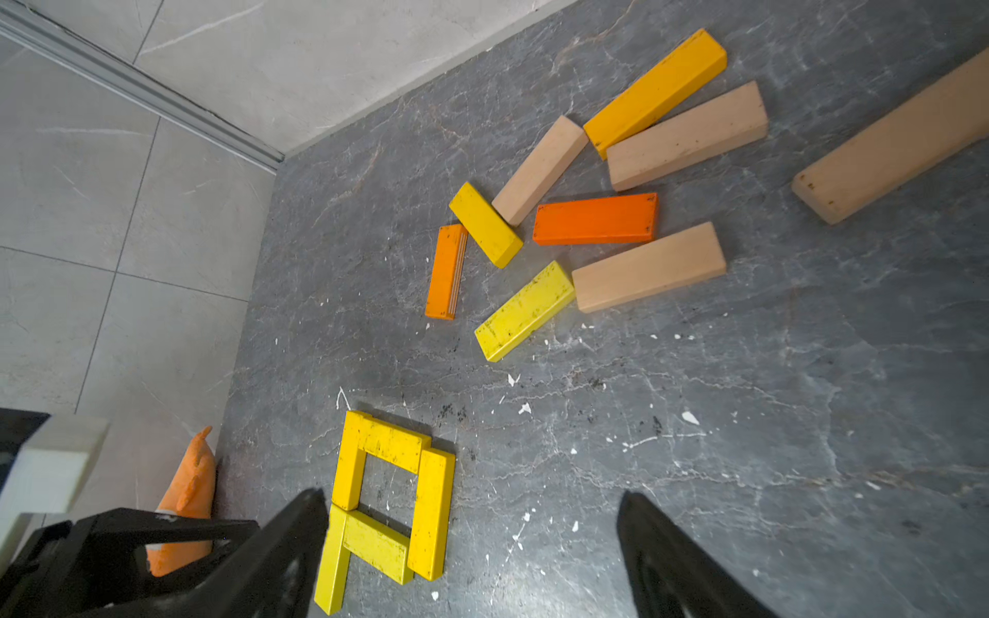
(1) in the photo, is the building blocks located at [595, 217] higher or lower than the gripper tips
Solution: Higher
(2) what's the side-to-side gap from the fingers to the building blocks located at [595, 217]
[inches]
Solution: Right by 3 inches
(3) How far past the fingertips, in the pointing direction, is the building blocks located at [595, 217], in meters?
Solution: 0.20 meters
